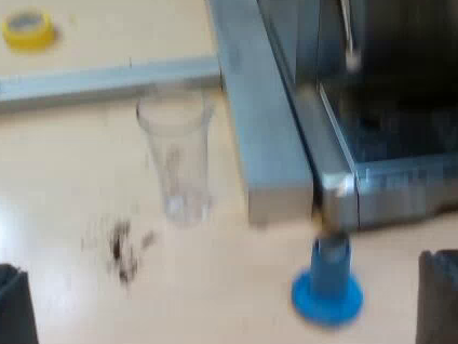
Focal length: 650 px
Pushed sideways the short way to the frame's border, which border does the blue tamper hit, right or left? Right
Suppose the planner mirrors the frame horizontally. Which side, right or left, holds the blue tamper? Left
Would the test x > width / 2 evaluate to true for the espresso machine located at [403, 3]? Yes
